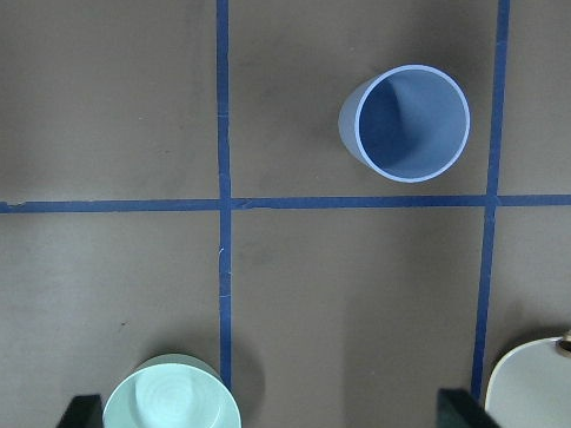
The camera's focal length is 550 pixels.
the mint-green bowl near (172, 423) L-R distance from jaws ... Left 0.06m.
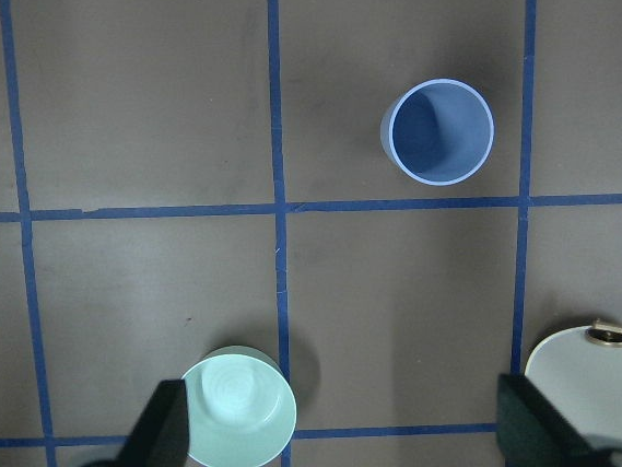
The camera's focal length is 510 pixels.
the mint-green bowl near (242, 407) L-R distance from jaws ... Left 0.07m.
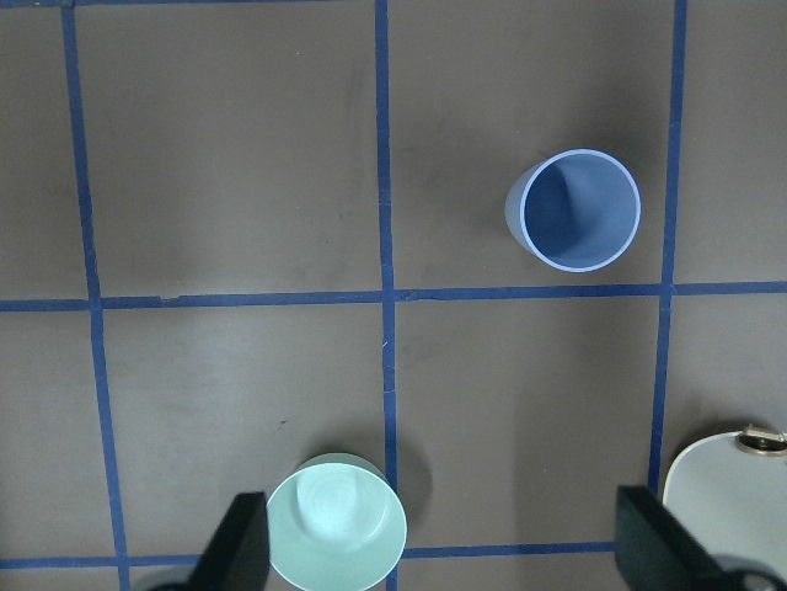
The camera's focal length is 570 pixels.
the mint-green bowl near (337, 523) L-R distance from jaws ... Left 0.07m.
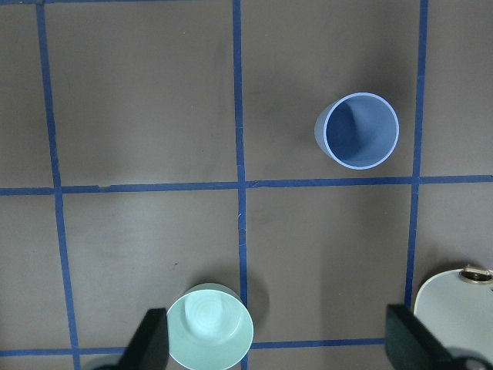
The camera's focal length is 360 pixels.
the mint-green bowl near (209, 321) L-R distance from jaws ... Left 0.07m.
